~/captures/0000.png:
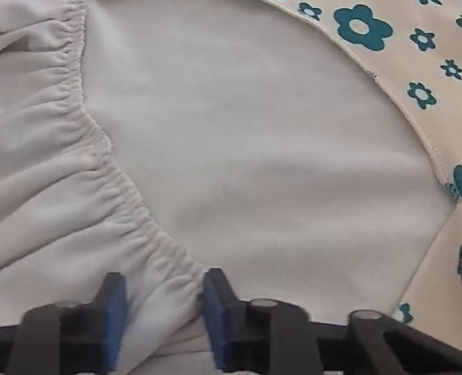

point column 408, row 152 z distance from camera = 187 millimetres.
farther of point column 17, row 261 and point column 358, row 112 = Point column 358, row 112.
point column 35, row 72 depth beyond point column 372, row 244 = 45 millimetres.
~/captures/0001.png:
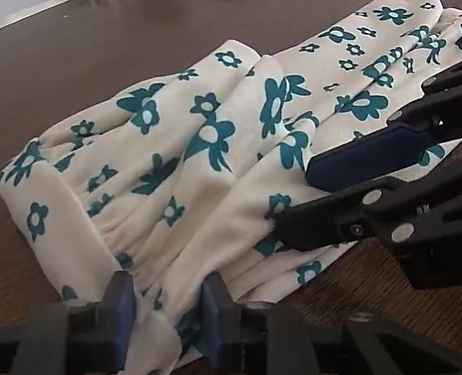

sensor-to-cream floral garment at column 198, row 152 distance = 181 millimetres.
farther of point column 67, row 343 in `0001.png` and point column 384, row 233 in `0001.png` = Point column 384, row 233 in `0001.png`.
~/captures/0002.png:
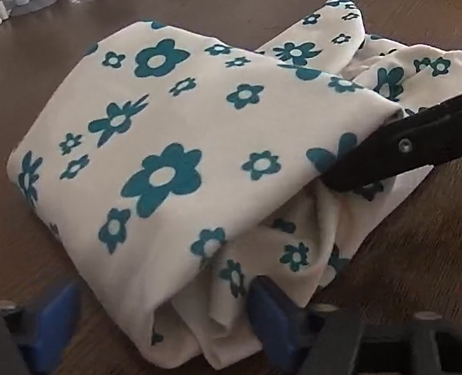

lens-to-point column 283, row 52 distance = 316 millimetres.
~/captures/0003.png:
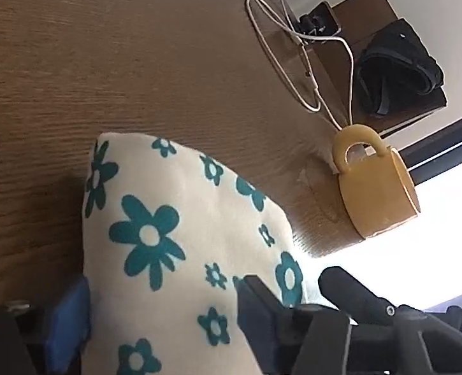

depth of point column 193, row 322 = 152 millimetres.
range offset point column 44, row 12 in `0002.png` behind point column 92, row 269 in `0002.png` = 463 millimetres.
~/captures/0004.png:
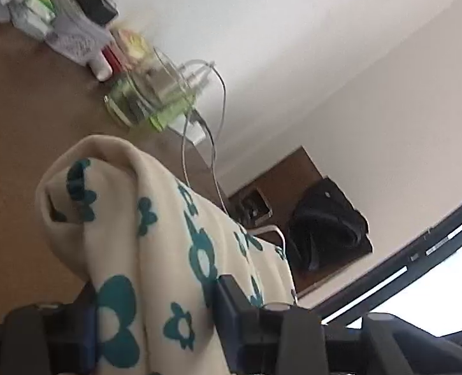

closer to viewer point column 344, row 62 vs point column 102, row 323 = Point column 102, row 323.
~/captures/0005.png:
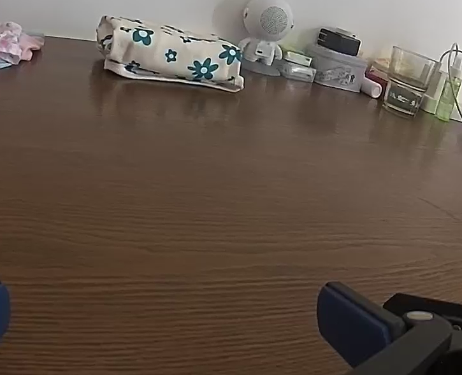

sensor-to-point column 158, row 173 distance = 322 millimetres.
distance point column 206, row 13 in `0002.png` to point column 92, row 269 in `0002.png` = 379 millimetres.
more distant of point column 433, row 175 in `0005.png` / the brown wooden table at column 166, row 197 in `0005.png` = Point column 433, row 175 in `0005.png`.
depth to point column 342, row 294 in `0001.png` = 178 millimetres.
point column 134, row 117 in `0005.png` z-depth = 416 millimetres.
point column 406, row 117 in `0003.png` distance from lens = 1211 millimetres.
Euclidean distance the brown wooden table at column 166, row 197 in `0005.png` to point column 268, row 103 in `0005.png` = 322 millimetres.
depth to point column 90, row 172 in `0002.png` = 181 millimetres.
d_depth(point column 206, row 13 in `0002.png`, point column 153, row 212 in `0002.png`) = 319 millimetres.
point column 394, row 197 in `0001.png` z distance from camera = 142 millimetres.
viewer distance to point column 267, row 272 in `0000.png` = 172 millimetres.
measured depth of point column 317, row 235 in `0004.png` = 1342 millimetres.
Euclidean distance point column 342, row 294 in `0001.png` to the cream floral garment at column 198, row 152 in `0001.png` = 79 millimetres.
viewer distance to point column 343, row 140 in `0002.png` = 161 millimetres.
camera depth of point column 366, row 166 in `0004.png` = 1629 millimetres.
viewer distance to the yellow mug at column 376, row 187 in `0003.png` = 548 millimetres.
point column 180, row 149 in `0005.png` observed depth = 372 millimetres.
